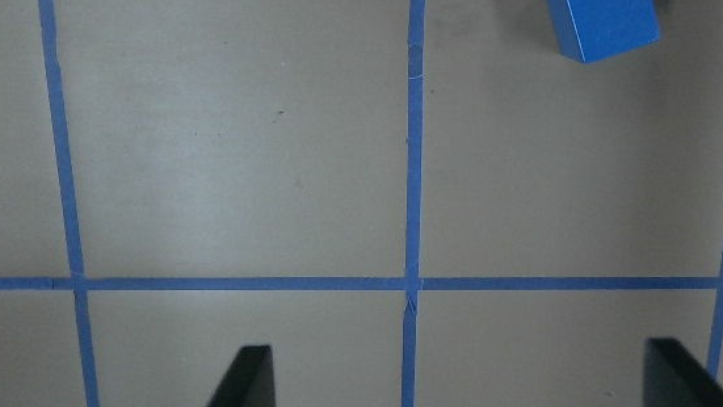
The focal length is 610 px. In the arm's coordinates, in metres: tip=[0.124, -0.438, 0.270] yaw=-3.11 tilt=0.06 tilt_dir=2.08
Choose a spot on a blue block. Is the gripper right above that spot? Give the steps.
Blue block: pixel (604, 11)
Where the gripper would land: (417, 153)
Offset right in the picture ≈ 0.111 m
Offset up in the picture ≈ 0.096 m
Picture right, in the arm's axes = (cos(yaw), sin(yaw)) = (cos(-3.11), sin(-3.11)) = (-1.000, -0.032)
Picture up, in the arm's axes = (-sin(yaw), cos(yaw)) = (0.032, -1.000)
Move = offset right × picture right + offset up × picture up = 0.111 × (-1.000, -0.032) + 0.096 × (0.032, -1.000) = (-0.108, -0.100) m
Target = tip + move = (0.124, -0.438) + (-0.108, -0.100) = (0.016, -0.538) m
Distance to move = √((-0.108)² + (-0.100)²) = 0.147 m
Lined up (within 0.02 m)? 0.147 ≥ 0.02, so no
